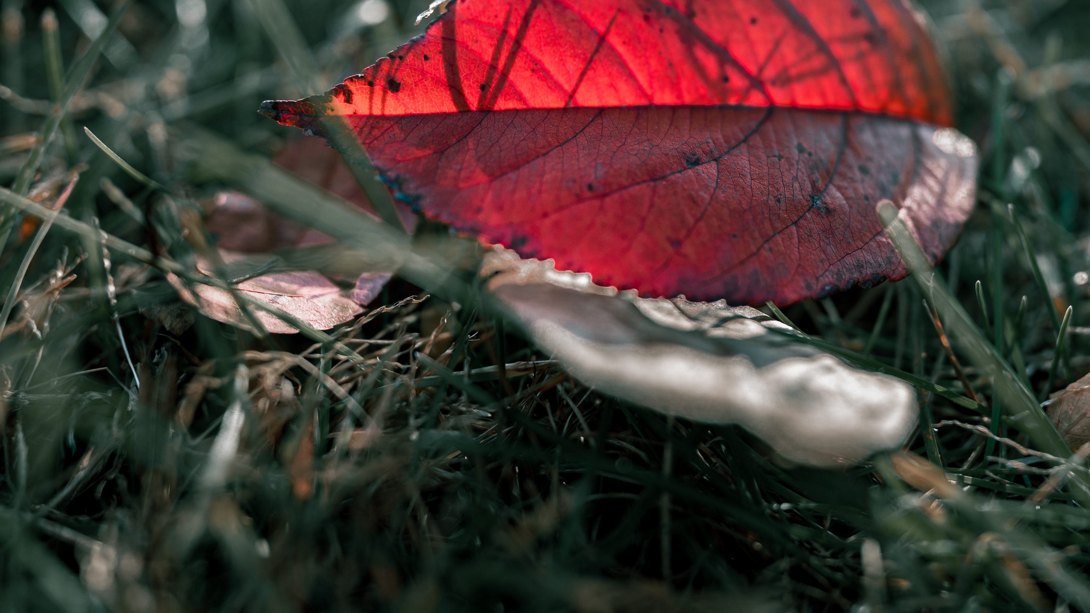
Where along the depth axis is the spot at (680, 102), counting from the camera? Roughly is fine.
Approximately 118 millimetres.
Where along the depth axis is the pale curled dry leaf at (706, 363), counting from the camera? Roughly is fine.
Approximately 95 millimetres.
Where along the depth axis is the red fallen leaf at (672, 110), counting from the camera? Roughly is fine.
Approximately 118 millimetres.
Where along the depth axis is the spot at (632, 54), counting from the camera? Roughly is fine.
Approximately 117 millimetres.
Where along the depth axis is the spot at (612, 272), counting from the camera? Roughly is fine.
Approximately 107 millimetres.
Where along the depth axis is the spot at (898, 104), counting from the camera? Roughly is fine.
Approximately 133 millimetres.
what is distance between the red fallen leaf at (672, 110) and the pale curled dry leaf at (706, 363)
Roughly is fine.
It's about 30 millimetres.
